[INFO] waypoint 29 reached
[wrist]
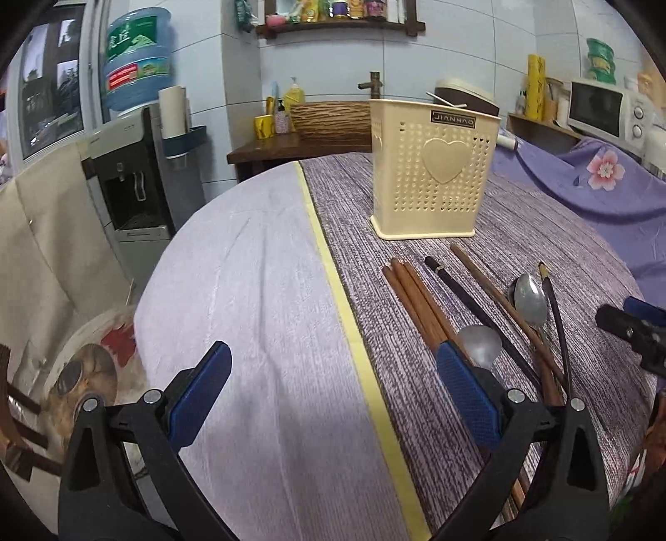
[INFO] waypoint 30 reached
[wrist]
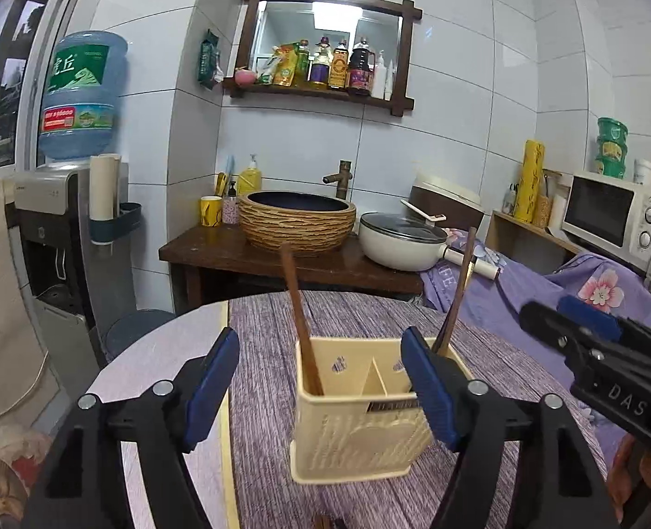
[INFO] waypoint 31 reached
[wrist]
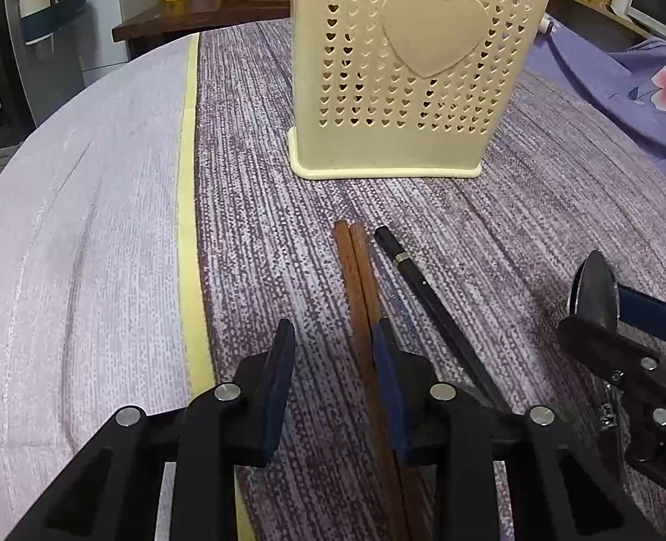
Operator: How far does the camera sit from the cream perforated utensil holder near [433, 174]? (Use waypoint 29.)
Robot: About 24.3 cm.
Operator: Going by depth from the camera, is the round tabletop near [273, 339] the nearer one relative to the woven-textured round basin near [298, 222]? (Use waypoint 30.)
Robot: Yes.
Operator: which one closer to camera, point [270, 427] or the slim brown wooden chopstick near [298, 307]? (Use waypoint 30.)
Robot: The slim brown wooden chopstick near [298, 307].
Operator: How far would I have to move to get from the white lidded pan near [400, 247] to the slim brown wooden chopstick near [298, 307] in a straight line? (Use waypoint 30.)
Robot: About 60.2 cm.
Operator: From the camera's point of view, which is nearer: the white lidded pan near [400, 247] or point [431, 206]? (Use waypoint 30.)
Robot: The white lidded pan near [400, 247].
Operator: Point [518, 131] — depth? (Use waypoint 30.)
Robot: About 104.0 cm.
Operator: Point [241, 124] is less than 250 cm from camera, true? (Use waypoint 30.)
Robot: Yes.
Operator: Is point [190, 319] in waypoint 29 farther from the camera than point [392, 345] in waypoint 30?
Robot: No.
